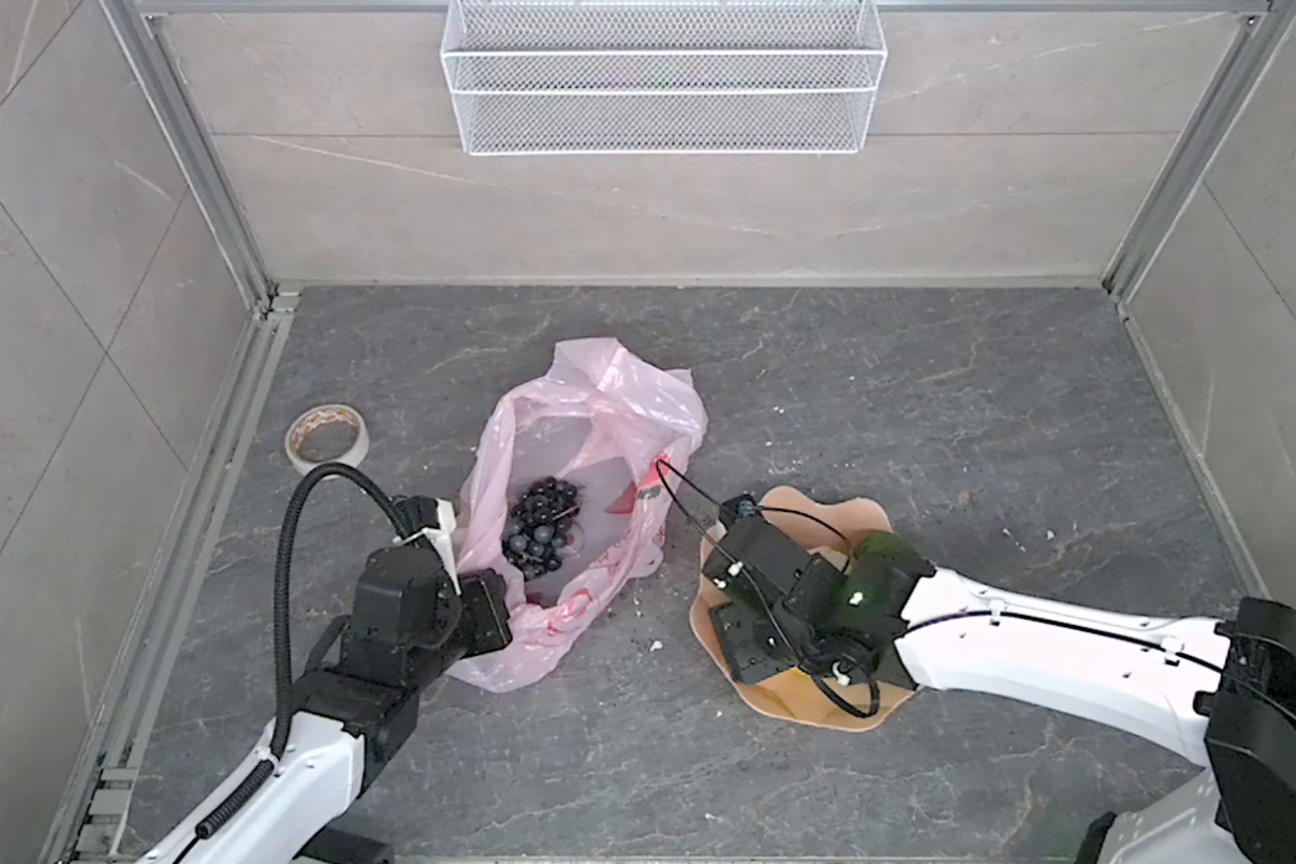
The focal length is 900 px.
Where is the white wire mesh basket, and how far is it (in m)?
(528, 82), 0.956 m
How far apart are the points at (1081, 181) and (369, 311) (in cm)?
93.4
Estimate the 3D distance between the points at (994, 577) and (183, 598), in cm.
86.8
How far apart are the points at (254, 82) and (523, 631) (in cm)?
68.0
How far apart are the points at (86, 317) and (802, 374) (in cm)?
79.0
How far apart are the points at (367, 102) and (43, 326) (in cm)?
41.1
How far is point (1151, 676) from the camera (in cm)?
47.5
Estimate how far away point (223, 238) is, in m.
1.17
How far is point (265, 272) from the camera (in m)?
1.24
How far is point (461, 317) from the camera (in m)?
1.20
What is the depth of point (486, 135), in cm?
97.5
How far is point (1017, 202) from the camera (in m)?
1.16
